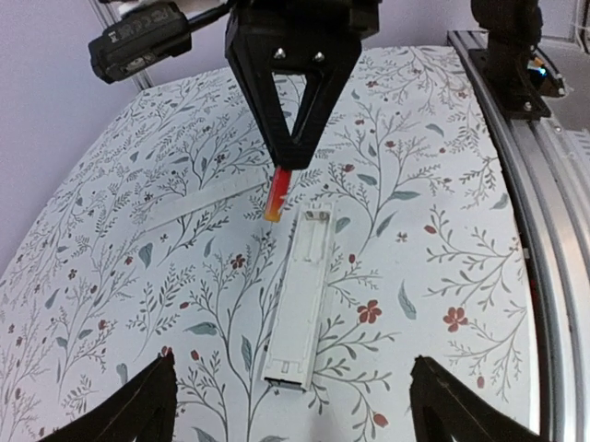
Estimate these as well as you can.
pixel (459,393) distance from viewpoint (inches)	2.6
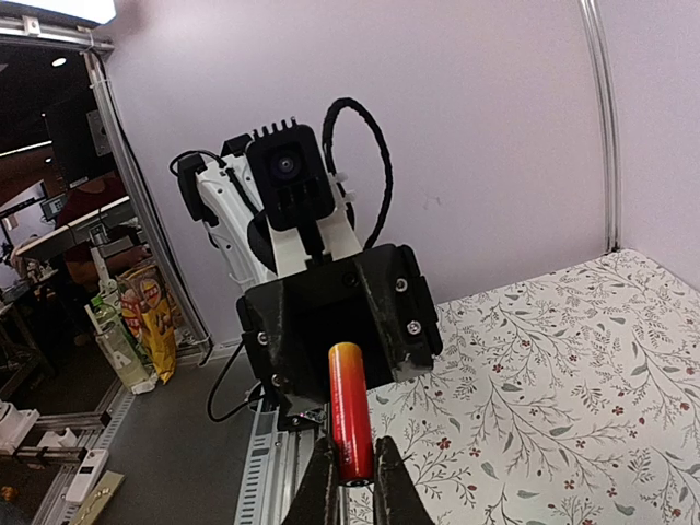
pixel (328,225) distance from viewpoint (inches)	10.6
